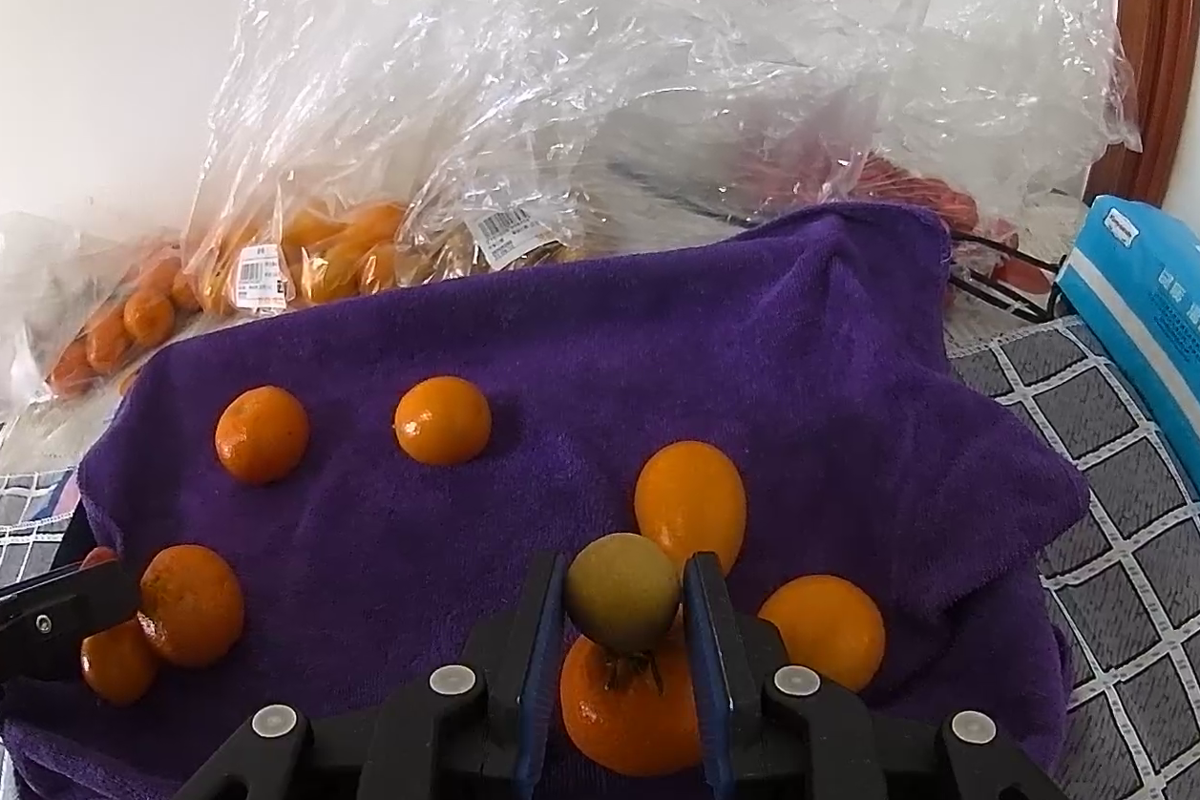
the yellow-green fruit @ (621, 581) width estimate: 23 mm
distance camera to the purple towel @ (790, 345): 213 mm
